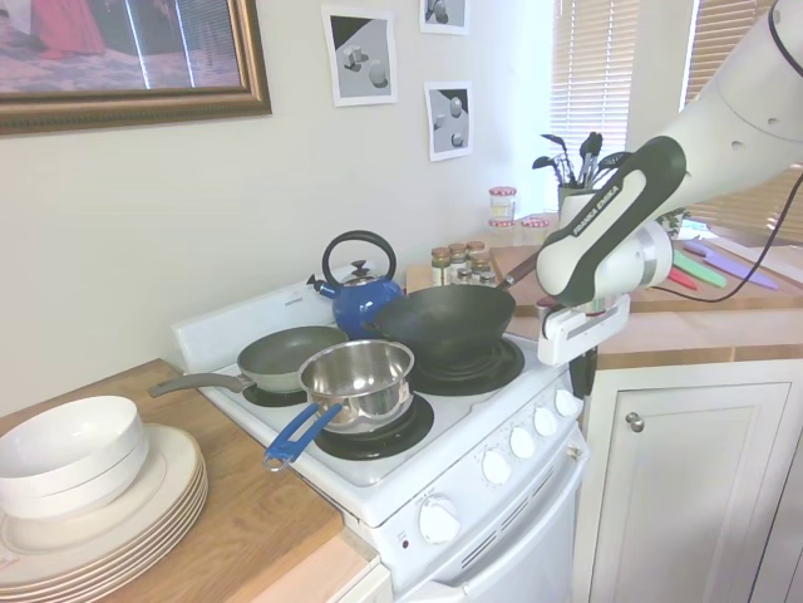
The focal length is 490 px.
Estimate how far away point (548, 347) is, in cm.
74.0
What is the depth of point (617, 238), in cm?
53.7
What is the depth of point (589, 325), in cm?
77.6
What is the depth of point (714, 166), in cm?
45.6
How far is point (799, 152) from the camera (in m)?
0.434
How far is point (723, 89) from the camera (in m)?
0.440
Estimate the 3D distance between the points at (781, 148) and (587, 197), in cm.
27.1
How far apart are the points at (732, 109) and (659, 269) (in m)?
0.239
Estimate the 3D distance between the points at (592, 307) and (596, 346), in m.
0.104
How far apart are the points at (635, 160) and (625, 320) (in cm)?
40.1
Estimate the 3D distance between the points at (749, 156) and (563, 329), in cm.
34.7
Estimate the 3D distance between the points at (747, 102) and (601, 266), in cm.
21.9
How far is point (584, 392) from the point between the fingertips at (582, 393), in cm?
1.9
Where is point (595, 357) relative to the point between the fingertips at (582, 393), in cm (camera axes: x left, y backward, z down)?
-1.1, 2.6, -6.5
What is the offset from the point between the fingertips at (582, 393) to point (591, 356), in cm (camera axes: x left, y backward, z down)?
-0.2, 3.4, -6.8
